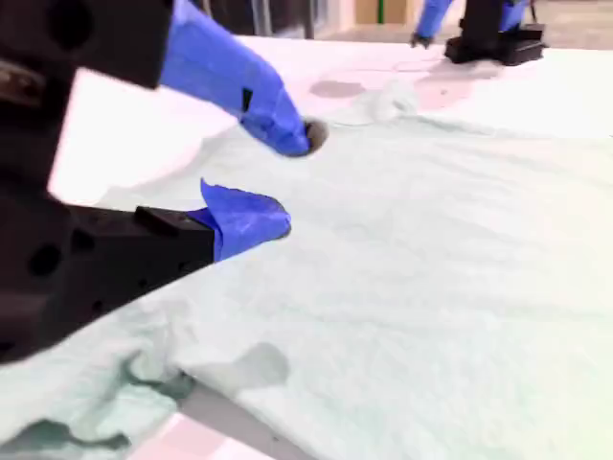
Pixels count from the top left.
camera to pixel column 465, row 429 distance pls
In cm, please.
10.9 centimetres
So how far is pixel column 262, row 281 from pixel column 39, row 439 (cm)?
8.0 centimetres
How far does the camera sit from pixel column 468, row 73 (cm)?
37.8 centimetres
